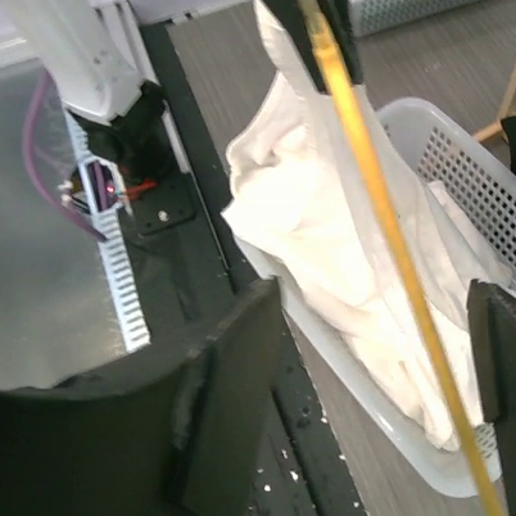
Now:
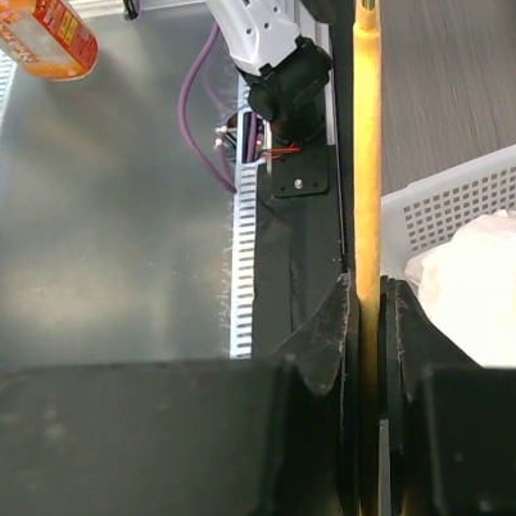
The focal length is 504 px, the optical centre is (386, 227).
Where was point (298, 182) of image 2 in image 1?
[163, 215]
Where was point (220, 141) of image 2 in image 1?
[67, 197]
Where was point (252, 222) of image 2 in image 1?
[126, 266]
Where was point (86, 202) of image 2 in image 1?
out of view
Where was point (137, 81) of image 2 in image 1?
out of view
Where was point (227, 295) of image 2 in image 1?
[120, 343]
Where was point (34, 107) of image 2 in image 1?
out of view
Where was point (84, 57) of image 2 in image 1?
out of view
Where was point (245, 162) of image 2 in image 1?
[101, 210]
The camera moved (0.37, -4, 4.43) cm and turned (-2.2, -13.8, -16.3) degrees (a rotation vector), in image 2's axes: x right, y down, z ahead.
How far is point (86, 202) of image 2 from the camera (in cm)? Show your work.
Match in image 1: out of view, so can't triangulate
Estimated depth ≈ 63.3 cm
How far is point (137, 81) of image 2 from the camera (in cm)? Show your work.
Match in image 1: out of view, so can't triangulate
Estimated depth ≈ 70.4 cm
